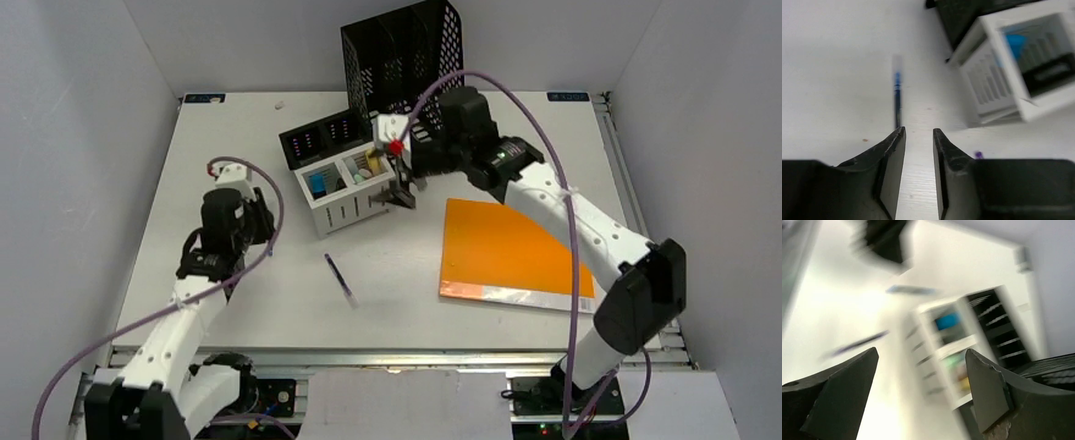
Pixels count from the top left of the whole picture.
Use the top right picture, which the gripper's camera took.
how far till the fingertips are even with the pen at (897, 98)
11.2 centimetres
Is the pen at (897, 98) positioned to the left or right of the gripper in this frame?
left
